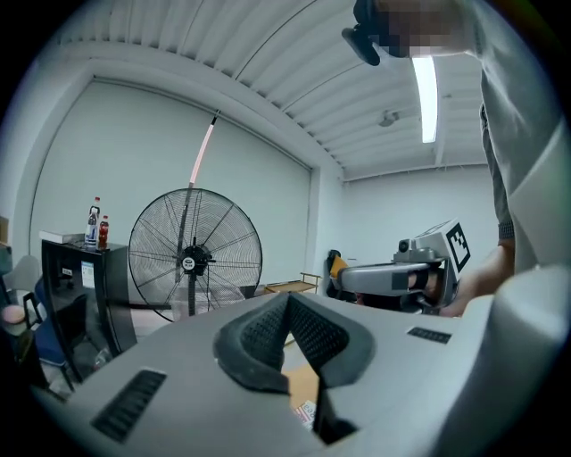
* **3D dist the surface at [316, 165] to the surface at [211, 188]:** 5.5 feet.
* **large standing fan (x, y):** [194, 253]
